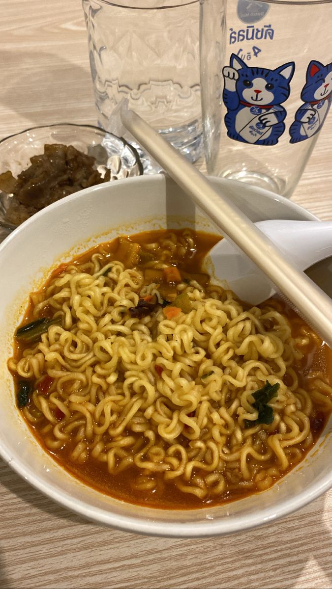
Quick sanity check: the green onion piece located at (263, 404) more than 59 cm out from the camera? Yes or no?
no

Give the depth of the spot at (331, 407) relative to the camera. Use cm. Roughly is fine.
Depth: 30 cm.

So how far away from us is the spot at (225, 170) in this picture? Use cm. Roughly is fine.
39 cm.

Estimate how far from the lens the spot at (6, 300) is. Use cm. Roughly is fine.
Somewhere near 32 cm.

How far back from the lens is the spot at (241, 390)? Use cm. Roughly is fine.
31 cm from the camera.

The green onion piece located at (263, 404) and the spot at (6, 300): distance? Use cm. Roughly is fine.
Around 13 cm, point to point.

Estimate the true distance between the spot at (331, 407) and the spot at (225, 170). Use cm. Roughly is fine.
Just about 16 cm.

